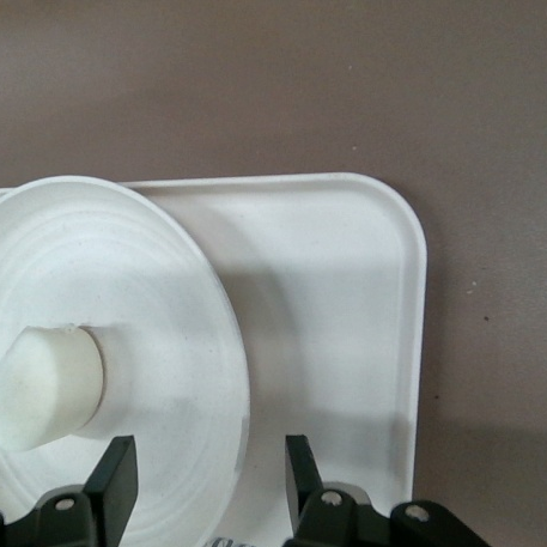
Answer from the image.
The bun @ (44, 390) sits 0.21 m from the camera.
The distance between the lens and the tray @ (334, 301) is 0.20 m.
To grasp the bun @ (44, 390), the gripper must open about 0.05 m.
